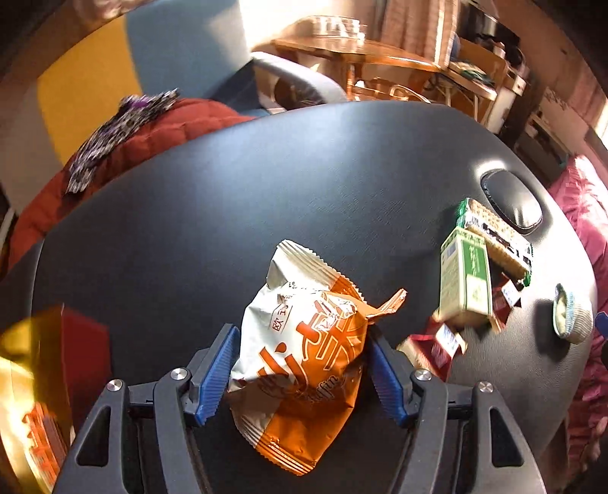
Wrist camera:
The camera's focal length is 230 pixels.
The orange snack bag at pixel 304,365 — depth? Answer in a sentence.
The orange snack bag at pixel 304,365 lies at roughly 9.2 centimetres from the camera.
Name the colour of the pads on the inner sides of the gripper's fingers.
The pads are blue.
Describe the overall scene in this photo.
A gripper is positioned around a wrapper on a black padded surface, with several small packages and a small round container to the right and a shiny open box to the left. Behind it are a chair with a red garment and a patterned cloth on it, and a wooden table in a sunlit room.
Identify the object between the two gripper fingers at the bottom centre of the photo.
It is a crinkled, sealed snack packet.
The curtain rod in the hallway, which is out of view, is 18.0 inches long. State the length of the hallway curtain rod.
18.0 inches
